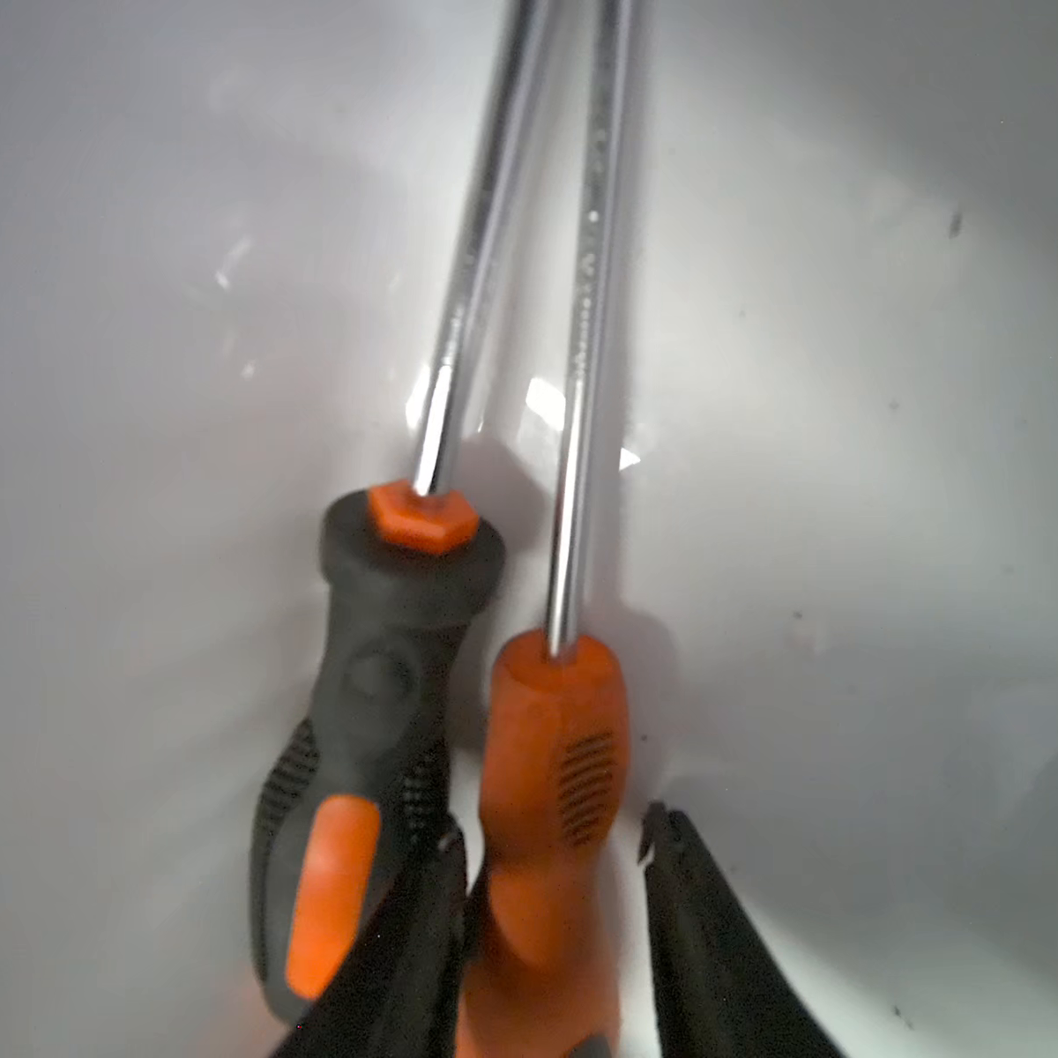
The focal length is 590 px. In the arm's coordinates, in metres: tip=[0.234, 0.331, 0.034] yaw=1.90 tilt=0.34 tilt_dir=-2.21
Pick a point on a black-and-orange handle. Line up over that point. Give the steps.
Black-and-orange handle: pixel (382, 697)
Spot straight below the gripper: (553, 856)
Gap right in the picture ≈ -0.022 m
Gap up in the picture ≈ 0.029 m
Picture right, in the arm's axes = (cos(yaw), sin(yaw)) = (cos(1.90), sin(1.90)) = (-0.323, 0.946)
Picture up, in the arm's axes = (-sin(yaw), cos(yaw)) = (-0.946, -0.323)
Move = gap right × picture right + gap up × picture up = -0.022 × (-0.323, 0.946) + 0.029 × (-0.946, -0.323) = (-0.020, -0.030) m
Target = tip + move = (0.234, 0.331) + (-0.020, -0.030) = (0.214, 0.301) m
Length of the move = √((-0.020)² + (-0.030)²) = 0.036 m
Lined up before moving (within 0.02 m)? 0.036 ≥ 0.02, so no
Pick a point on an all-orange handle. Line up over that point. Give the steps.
All-orange handle: pixel (555, 778)
Spot straight below the gripper: (553, 856)
Gap right in the picture ≈ 0.002 m
Gap up in the picture ≈ 0.018 m
Picture right, in the arm's axes = (cos(yaw), sin(yaw)) = (cos(1.90), sin(1.90)) = (-0.323, 0.946)
Picture up, in the arm's axes = (-sin(yaw), cos(yaw)) = (-0.946, -0.323)
Move = gap right × picture right + gap up × picture up = 0.002 × (-0.323, 0.946) + 0.018 × (-0.946, -0.323) = (-0.018, -0.004) m
Target = tip + move = (0.234, 0.331) + (-0.018, -0.004) = (0.216, 0.327) m
Length of the move = √((-0.018)² + (-0.004)²) = 0.018 m
Lined up before moving (within 0.02 m)? 0.018 < 0.02, so yes
